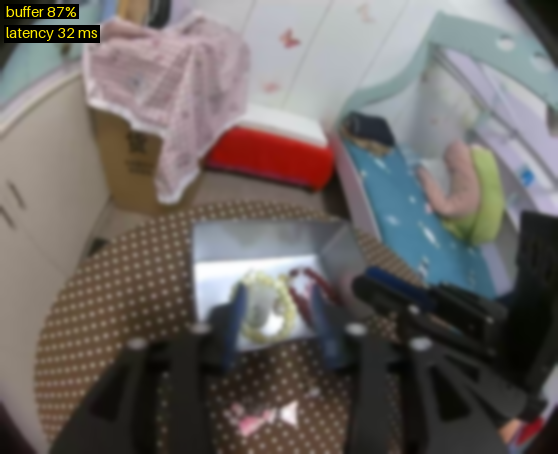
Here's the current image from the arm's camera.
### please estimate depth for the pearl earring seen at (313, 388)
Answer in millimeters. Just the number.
160

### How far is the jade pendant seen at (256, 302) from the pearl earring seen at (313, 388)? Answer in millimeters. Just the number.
99

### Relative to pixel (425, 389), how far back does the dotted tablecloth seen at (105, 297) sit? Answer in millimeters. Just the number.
107

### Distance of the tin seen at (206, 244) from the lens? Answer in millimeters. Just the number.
176

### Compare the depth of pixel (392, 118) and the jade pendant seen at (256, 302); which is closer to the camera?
jade pendant seen at (256, 302)

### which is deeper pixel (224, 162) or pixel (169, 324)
pixel (224, 162)

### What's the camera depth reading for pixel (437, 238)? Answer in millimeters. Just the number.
943

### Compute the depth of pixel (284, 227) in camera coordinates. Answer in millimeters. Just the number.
182

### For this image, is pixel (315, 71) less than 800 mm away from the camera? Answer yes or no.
No.

